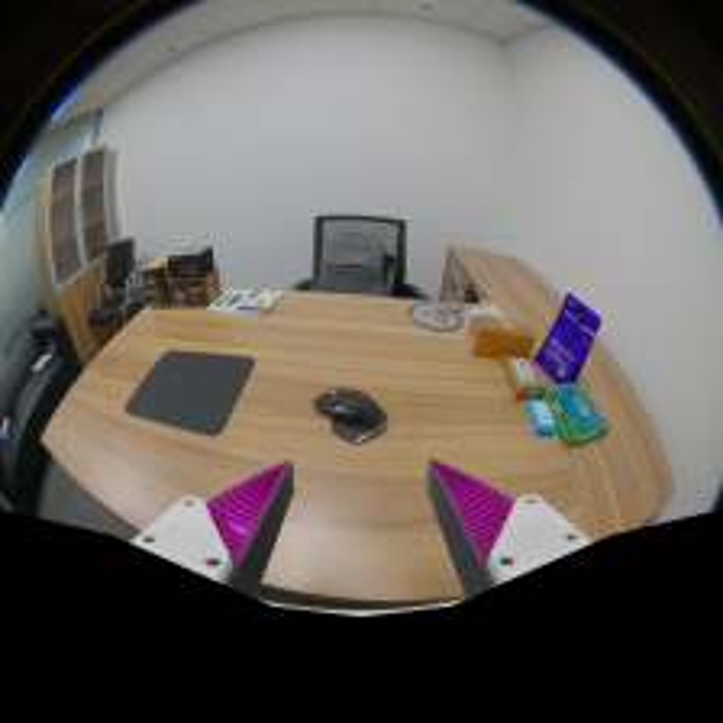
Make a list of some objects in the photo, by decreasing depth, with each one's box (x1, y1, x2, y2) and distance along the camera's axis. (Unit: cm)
black office chair: [290, 216, 429, 300]; 113.9 cm
cardboard box: [168, 268, 219, 307]; 70.2 cm
cardboard box: [168, 245, 213, 278]; 65.6 cm
cardboard box: [142, 258, 168, 300]; 65.4 cm
cardboard box: [468, 316, 536, 358]; 58.3 cm
purple package: [536, 294, 600, 384]; 53.6 cm
black mouse pad: [126, 352, 255, 436]; 47.5 cm
small blue packet: [555, 387, 604, 433]; 44.9 cm
black computer mouse: [313, 387, 387, 442]; 44.2 cm
small blue packet: [529, 400, 555, 436]; 43.7 cm
green packet: [542, 384, 610, 445]; 42.8 cm

